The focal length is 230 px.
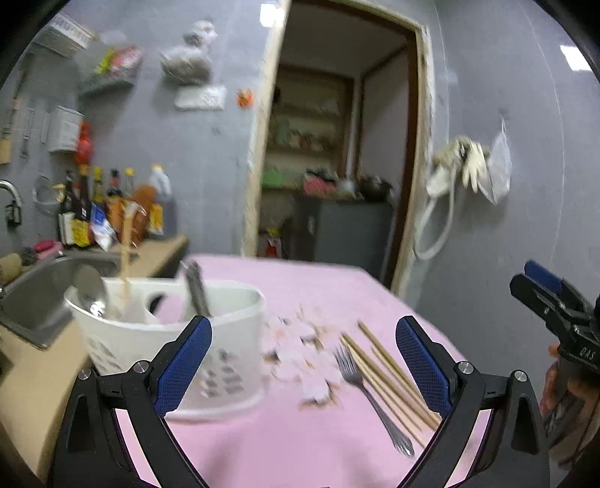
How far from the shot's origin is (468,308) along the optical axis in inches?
29.08

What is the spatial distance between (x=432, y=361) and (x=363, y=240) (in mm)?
1323

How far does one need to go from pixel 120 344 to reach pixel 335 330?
12.12 inches

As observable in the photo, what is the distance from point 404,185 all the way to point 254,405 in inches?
42.81

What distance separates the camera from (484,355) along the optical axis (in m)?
0.608

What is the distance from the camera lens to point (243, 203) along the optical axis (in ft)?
2.586

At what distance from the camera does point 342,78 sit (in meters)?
1.732

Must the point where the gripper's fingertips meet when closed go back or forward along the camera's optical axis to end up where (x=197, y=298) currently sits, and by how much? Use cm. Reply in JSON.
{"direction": "forward", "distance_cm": 6.0}

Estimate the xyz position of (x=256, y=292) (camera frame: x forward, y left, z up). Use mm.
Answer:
(193, 38, -33)

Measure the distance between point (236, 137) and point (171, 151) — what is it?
0.238 m

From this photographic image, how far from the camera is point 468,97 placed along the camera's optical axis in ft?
2.099

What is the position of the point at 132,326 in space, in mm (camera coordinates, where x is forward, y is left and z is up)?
(125, 119, -51)

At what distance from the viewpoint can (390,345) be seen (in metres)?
0.320

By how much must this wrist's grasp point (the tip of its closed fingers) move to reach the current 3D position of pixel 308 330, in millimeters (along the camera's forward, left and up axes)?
(218, -12, -87)

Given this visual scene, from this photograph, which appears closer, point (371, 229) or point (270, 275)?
point (270, 275)

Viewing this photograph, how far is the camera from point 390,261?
1.128 metres

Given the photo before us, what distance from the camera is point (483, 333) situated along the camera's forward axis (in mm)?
641

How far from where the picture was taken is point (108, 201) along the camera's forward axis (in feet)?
1.938

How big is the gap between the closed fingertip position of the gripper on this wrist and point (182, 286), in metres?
0.133

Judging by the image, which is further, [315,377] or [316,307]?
[316,307]

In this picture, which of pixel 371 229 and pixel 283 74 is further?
pixel 283 74

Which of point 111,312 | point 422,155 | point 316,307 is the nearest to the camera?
point 111,312

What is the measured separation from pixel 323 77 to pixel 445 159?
65.75 inches

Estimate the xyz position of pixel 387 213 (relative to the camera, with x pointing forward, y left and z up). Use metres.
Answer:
(1.347, -0.533, 0.246)

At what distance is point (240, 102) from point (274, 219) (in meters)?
1.468

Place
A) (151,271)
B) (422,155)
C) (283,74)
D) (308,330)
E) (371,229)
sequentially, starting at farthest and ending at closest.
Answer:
(283,74) → (371,229) → (422,155) → (151,271) → (308,330)

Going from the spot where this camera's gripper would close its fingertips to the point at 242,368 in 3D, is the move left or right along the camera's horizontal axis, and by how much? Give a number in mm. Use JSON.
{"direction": "left", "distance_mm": 49}
